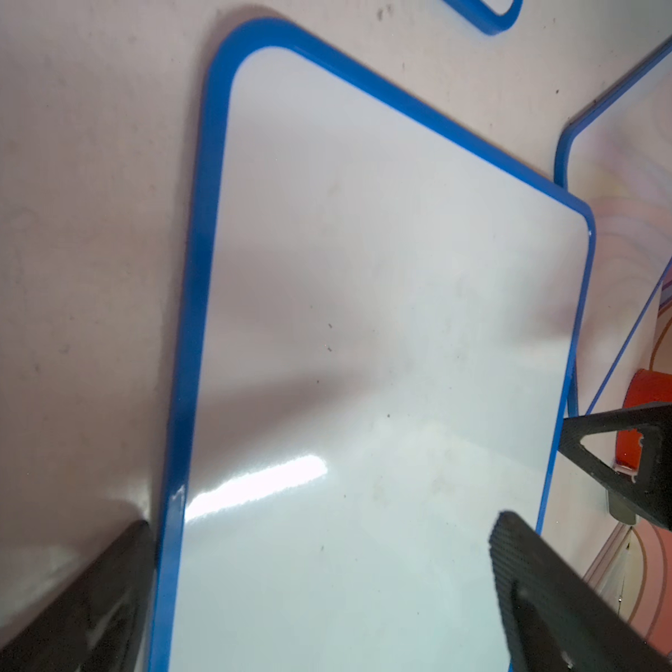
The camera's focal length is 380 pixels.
Tell me how to nudge the arm so it's aiming right at the whiteboard at (388, 260). (Unit: centimeters)
2.8 centimeters right, 4.8 centimeters up.
remaining end effector advance to the whiteboard at (388, 260) in centimeters?
6.9 centimeters.
